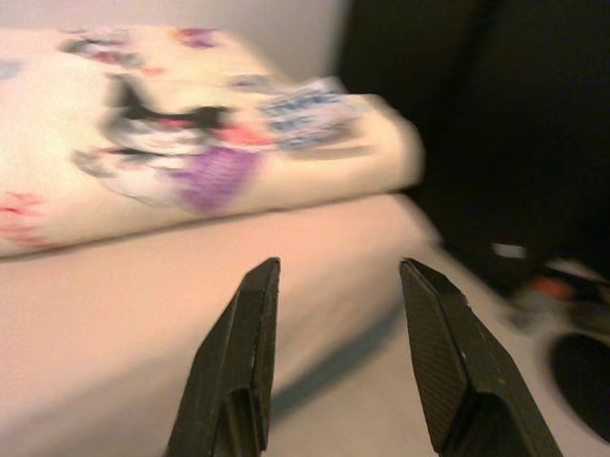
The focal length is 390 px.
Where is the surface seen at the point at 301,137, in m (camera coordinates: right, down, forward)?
(-0.005, -0.138, 0.623)

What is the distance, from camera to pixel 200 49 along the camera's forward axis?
924mm

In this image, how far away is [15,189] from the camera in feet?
1.52

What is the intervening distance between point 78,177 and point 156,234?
122 mm

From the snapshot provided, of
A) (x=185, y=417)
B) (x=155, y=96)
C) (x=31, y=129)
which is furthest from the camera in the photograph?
(x=155, y=96)

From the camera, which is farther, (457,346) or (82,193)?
(82,193)

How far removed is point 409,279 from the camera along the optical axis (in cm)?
10.5

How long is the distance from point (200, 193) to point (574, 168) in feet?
2.82

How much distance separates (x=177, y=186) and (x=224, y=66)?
1.549 ft

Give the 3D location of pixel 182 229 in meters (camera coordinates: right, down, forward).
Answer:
(-0.176, 0.010, 0.556)

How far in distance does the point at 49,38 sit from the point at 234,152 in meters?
0.61

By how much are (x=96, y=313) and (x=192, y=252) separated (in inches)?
5.36

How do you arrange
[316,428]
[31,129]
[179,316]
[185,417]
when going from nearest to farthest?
[185,417] → [179,316] → [31,129] → [316,428]

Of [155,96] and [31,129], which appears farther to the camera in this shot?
[155,96]

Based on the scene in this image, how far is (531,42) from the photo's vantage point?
0.88 metres

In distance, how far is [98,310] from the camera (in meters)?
0.44

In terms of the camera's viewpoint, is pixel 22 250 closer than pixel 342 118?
Yes

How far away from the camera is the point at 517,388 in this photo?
6.7 cm

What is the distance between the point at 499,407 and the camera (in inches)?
2.56

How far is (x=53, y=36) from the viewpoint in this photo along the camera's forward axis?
843mm

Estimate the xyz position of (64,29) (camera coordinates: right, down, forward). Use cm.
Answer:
(-54.8, -44.2, 87.5)

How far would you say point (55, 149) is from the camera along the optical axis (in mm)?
497

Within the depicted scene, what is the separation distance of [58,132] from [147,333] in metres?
0.30
